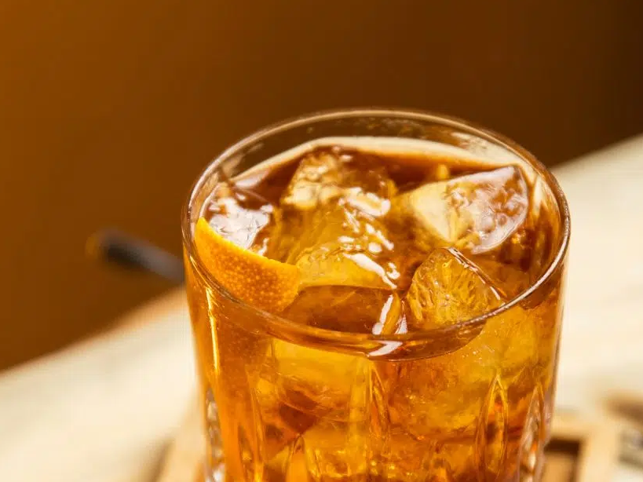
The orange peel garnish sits fifty-three centimetres from the camera.
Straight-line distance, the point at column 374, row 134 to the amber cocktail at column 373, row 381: eight centimetres.
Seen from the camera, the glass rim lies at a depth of fifty-seven centimetres.
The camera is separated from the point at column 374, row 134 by fifty-seven centimetres.
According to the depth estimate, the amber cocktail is fifty-two centimetres from the camera.
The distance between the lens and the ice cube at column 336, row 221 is fifty-four centimetres.
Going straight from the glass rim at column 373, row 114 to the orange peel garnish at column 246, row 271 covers six centimetres.
